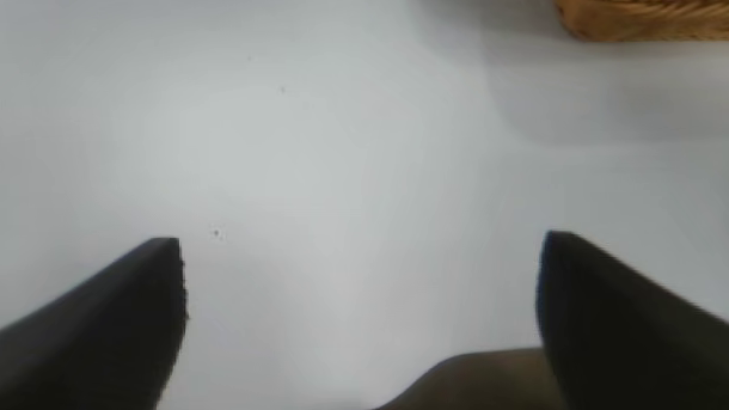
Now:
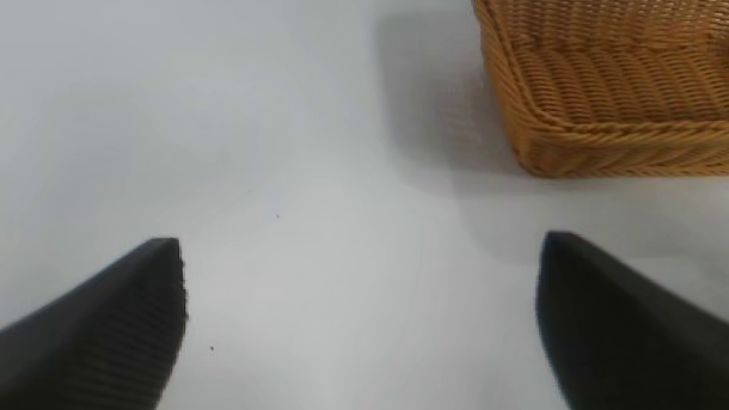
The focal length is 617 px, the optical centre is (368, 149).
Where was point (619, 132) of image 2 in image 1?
[696, 2]
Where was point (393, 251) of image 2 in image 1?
[413, 128]
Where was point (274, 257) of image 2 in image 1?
[281, 133]
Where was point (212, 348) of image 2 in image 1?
[218, 233]
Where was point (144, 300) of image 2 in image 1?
on the gripper
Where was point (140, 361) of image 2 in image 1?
on the gripper
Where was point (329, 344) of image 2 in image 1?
[341, 231]
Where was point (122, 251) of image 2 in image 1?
[112, 124]
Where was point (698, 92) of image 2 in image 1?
out of view
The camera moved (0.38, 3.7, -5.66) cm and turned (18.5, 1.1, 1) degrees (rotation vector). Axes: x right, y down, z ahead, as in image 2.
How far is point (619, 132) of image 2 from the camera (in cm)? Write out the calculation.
In image 1: (696, 2)
Lens distortion: small
Corrected for the turn = (696, 2) rotated by (-18.5, -1.1, -1) degrees = (672, 199)
Disparity in y = 199 - 132 = 67 px
Pixels from centre = 199 - 149 = 50 px
Depth = (focal length * move down - pixels from centre * move ahead) / disparity = (617 * 3.7 - 50 * (-5.66)) / 67 = (2282.9 - (-283)) / 67 = 2565.9 / 67 = 38.3 cm
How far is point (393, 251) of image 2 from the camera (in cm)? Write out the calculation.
In image 1: (413, 128)
Lens distortion: small
Corrected for the turn = (413, 128) rotated by (-18.5, -1.1, -1) degrees = (404, 332)
Disparity in y = 332 - 251 = 81 px
Pixels from centre = 332 - 149 = 183 px
Depth = (focal length * move down - pixels from centre * move ahead) / disparity = (617 * 3.7 - 183 * (-5.66)) / 81 = (2282.9 - (-1035.78)) / 81 = 3318.68 / 81 = 41.0 cm
